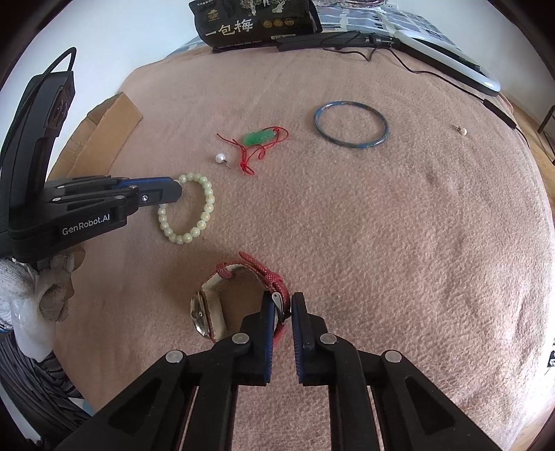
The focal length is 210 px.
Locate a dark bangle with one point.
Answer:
(350, 125)

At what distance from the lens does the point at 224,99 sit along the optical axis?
0.713 ft

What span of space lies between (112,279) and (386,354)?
9.02 inches

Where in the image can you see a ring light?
(447, 58)

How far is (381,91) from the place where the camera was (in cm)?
18.1

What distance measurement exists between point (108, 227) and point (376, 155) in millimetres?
194

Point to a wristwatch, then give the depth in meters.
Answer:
(207,308), 0.119 meters

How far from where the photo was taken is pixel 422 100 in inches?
6.65

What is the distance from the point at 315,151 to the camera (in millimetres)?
163

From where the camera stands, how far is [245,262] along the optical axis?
0.13 metres

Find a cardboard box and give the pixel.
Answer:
[107,128]

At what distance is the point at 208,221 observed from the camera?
0.522 ft

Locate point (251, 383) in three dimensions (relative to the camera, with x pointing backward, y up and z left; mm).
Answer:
(-61, -49, 10)

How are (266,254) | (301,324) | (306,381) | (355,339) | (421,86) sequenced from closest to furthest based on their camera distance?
1. (306,381)
2. (301,324)
3. (355,339)
4. (266,254)
5. (421,86)

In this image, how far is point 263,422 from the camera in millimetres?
105

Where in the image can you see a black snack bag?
[256,23]

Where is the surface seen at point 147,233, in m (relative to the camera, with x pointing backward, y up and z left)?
(-0.169, 0.007, 0.120)

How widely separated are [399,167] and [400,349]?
13.5 cm

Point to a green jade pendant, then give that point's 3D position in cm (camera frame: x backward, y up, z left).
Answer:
(258, 137), at (-17.9, 9.5, 1.9)

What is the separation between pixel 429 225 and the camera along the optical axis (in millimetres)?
126

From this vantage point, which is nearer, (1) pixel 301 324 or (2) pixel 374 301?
(1) pixel 301 324

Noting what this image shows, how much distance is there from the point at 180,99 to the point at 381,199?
1.008 feet

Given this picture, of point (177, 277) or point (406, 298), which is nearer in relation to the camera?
point (406, 298)
